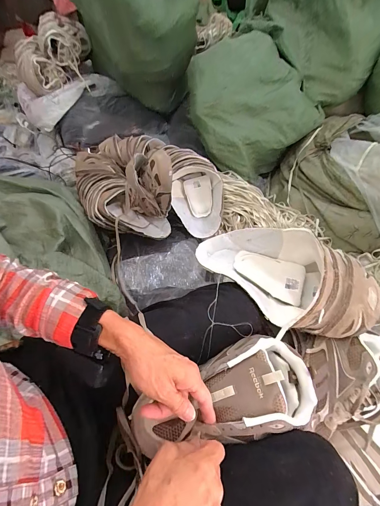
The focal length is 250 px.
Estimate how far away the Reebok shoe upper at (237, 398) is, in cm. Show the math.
Opposite edges: (130, 422), (310, 374)
Physical size ≈ 23.9 cm
Apparent size = √((310 - 130)² + (422 - 374)²) = 186 px
Depth = focal length × physical size / apparent size = 250 × 23.9 / 186 = 32.1 cm
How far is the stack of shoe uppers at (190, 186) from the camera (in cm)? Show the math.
Opposite edges: (191, 149), (200, 239)
Physical size ≈ 29.2 cm
Apparent size = √((200 - 191)² + (239 - 149)²) = 90 px
Depth = focal length × physical size / apparent size = 250 × 29.2 / 90 = 81.1 cm
